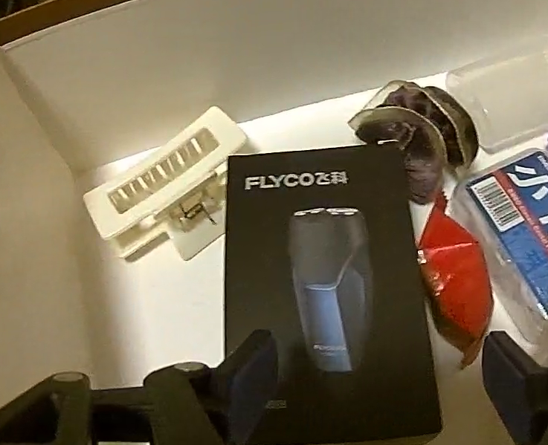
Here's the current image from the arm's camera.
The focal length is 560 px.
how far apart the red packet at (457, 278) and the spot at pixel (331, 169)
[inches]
2.8 inches

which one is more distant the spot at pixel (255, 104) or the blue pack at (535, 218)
The spot at pixel (255, 104)

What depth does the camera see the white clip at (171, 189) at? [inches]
10.2 inches

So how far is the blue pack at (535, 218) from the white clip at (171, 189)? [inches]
6.6 inches

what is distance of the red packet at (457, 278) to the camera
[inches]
8.3 inches

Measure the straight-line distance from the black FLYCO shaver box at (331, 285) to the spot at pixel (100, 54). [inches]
5.7 inches

